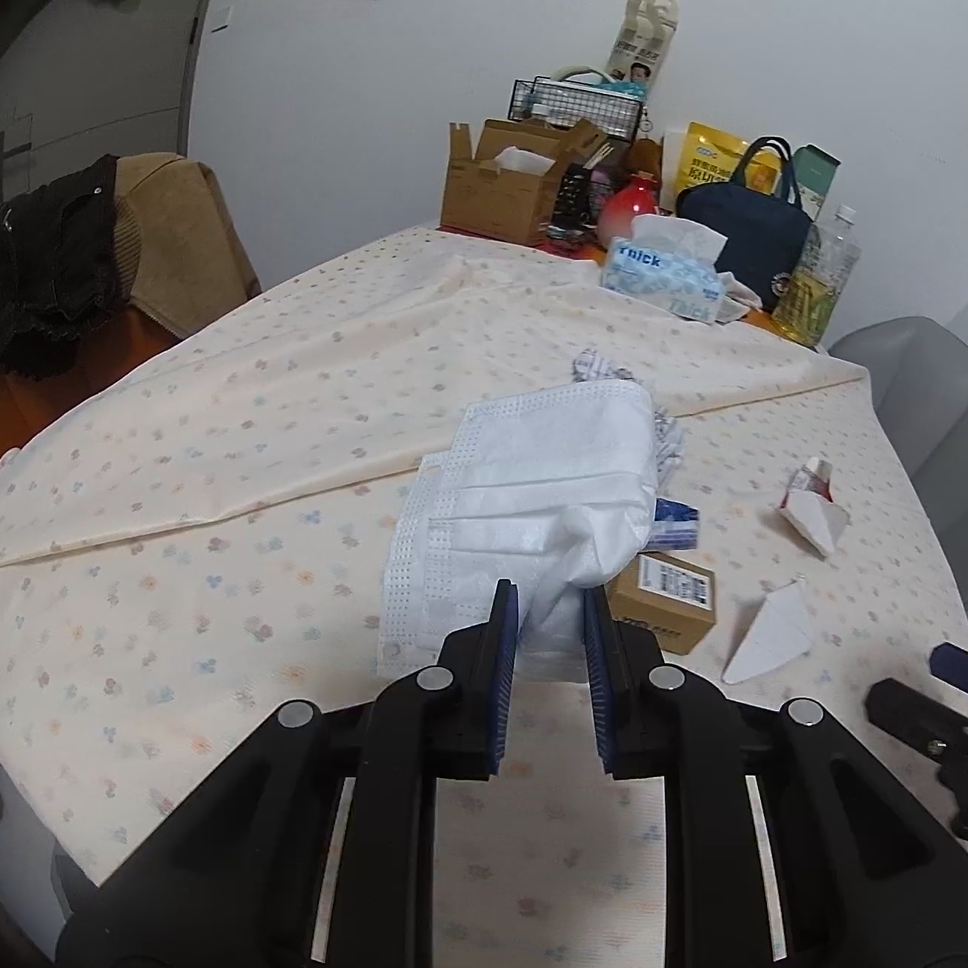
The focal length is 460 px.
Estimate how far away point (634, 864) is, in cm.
11.5
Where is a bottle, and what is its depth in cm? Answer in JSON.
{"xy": [819, 287], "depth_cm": 53.7}
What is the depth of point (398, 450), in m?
0.226
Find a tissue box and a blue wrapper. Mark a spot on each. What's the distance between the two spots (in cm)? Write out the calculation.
Tissue box: pixel (659, 280), depth: about 46.1 cm
Blue wrapper: pixel (674, 514), depth: about 19.1 cm
Gap across the image: about 24.3 cm
Depth gap = 46.1 - 19.1 = 27.0 cm
Distance = sqrt(gap across the image^2 + depth gap^2) = sqrt(24.3^2 + 27.0^2) = 36.3 cm
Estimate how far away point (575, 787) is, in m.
0.136
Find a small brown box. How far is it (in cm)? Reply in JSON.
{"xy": [666, 600], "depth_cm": 17.2}
